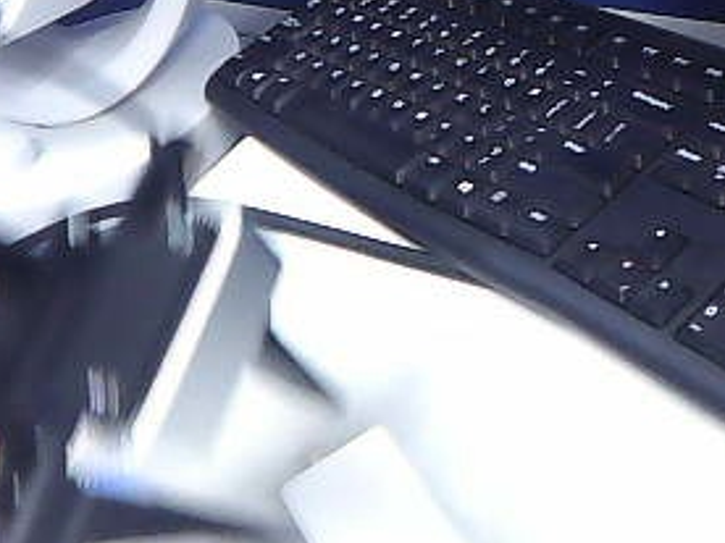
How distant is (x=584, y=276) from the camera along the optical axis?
1.506 feet

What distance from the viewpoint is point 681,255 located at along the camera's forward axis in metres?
0.446

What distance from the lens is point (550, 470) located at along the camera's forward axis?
0.427 metres

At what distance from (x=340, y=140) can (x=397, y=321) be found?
4.57 inches

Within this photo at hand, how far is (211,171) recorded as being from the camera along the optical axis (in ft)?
2.113

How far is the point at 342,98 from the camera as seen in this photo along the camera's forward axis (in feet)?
1.996

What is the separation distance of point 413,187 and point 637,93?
10.9 cm

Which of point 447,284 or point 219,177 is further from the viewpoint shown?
point 219,177

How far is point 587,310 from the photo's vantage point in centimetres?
45.1

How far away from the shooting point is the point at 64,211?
0.654 metres

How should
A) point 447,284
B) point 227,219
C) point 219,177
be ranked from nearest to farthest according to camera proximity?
point 227,219 < point 447,284 < point 219,177

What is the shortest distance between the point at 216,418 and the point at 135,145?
40.6cm

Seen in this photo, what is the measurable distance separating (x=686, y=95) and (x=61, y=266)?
0.966 feet

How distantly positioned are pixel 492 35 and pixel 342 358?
0.666ft

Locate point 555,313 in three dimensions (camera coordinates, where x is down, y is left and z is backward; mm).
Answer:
(16, -75, -462)

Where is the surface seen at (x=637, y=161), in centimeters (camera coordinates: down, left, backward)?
(-4.6, -11.5, -49.1)

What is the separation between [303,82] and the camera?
0.633 meters

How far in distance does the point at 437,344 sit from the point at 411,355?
11 mm

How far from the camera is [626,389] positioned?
44.4 centimetres

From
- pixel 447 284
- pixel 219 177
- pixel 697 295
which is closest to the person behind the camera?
pixel 697 295

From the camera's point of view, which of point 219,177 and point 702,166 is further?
point 219,177

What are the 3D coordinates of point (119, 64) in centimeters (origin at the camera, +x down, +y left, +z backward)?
(-12.0, 14.0, -69.6)

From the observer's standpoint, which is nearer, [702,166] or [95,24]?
[702,166]
